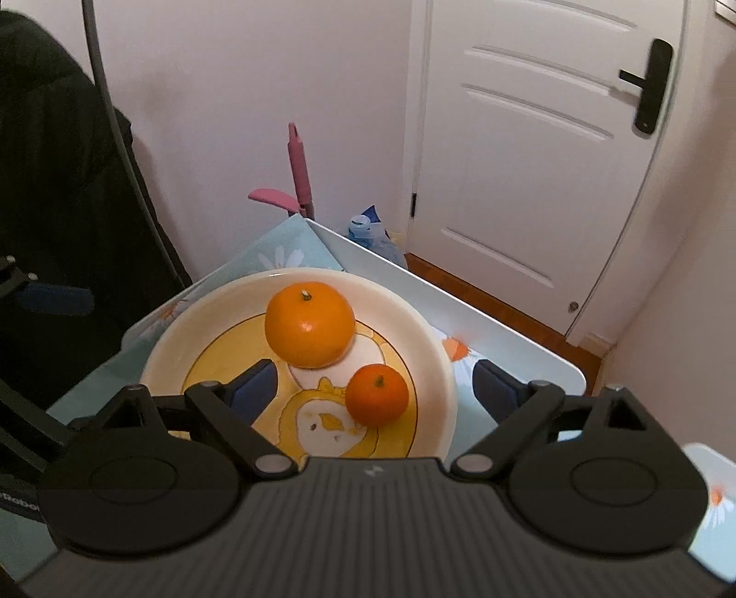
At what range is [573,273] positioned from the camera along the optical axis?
1031 millimetres

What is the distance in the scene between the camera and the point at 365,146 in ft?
3.44

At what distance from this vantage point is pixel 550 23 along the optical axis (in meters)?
0.64

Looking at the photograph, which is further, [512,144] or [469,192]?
[469,192]

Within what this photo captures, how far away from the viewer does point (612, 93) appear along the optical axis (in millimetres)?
644

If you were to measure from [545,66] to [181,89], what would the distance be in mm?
915

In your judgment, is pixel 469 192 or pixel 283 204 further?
pixel 469 192

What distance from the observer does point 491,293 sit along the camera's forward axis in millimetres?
1331

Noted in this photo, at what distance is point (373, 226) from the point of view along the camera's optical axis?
0.88 m

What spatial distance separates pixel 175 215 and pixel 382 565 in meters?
0.77

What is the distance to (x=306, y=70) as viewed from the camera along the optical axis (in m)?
0.72

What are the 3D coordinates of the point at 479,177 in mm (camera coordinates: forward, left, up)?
(1089, -364, 355)

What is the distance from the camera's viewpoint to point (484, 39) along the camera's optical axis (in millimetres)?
793

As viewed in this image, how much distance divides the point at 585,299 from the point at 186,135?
1.28m

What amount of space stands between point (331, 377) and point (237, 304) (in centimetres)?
9.2

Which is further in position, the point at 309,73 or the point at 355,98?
the point at 355,98

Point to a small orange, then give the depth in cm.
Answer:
(377,394), 18.9 cm

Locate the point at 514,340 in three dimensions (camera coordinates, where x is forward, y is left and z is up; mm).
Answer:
(219, -97, -40)
